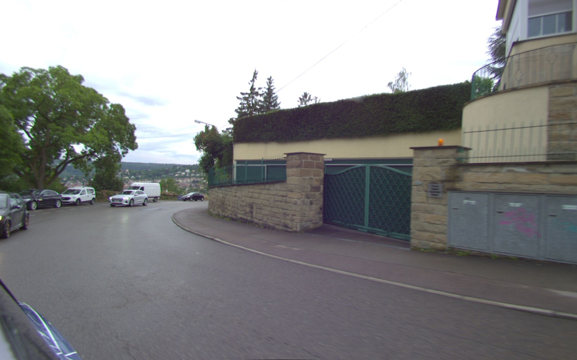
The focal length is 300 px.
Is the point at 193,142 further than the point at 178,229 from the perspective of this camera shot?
Yes

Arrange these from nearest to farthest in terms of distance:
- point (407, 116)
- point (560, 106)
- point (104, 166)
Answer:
point (560, 106) → point (407, 116) → point (104, 166)

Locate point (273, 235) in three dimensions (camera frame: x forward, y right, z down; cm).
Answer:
(1116, -41, 204)

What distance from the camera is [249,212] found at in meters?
13.1

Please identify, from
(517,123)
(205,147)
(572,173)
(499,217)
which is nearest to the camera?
(572,173)

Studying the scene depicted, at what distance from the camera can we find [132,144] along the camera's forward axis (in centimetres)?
3851

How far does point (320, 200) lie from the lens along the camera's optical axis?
10680mm

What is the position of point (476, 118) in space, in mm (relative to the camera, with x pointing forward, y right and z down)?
(9426, 6059, -1850)

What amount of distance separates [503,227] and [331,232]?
558 centimetres

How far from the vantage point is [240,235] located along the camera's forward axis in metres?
11.4

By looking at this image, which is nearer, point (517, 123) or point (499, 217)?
point (499, 217)

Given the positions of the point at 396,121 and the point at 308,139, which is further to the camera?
the point at 308,139

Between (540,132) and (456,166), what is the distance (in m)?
3.39

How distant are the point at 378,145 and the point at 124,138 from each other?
30911 millimetres

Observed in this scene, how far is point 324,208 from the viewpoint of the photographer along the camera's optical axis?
35.0 ft

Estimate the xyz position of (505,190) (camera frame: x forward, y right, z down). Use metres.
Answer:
(5.99, 4.43, 0.22)

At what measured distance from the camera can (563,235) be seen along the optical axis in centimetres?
548

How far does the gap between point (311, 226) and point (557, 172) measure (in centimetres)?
665

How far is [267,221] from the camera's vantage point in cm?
1180

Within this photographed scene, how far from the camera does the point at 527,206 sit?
5794 mm

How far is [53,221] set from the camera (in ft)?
59.6

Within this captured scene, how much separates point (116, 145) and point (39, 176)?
8351 mm

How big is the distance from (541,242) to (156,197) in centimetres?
4324
